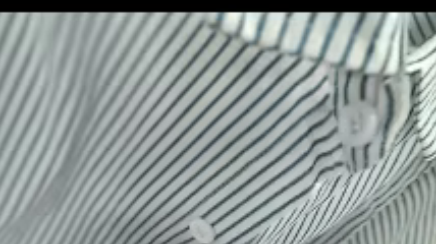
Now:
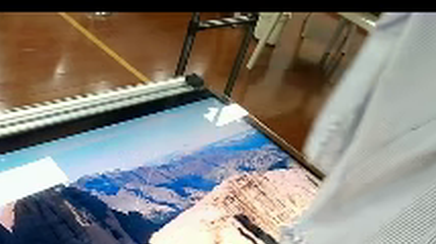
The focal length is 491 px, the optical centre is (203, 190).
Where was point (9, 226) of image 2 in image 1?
out of view
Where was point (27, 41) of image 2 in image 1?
out of view
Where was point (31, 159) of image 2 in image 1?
out of view
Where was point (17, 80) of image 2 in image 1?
out of view
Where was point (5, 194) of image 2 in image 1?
out of view
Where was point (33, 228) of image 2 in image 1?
out of view
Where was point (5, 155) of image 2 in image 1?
out of view
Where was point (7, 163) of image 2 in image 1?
out of view
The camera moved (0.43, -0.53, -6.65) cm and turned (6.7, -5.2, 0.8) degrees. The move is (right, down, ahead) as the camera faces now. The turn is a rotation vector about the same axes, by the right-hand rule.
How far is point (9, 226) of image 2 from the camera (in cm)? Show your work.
Match in image 1: out of view, so can't triangulate
Depth by eye ≈ 99.2 cm
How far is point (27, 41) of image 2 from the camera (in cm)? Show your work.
Match in image 1: out of view, so can't triangulate
Depth by eye ≈ 373.3 cm
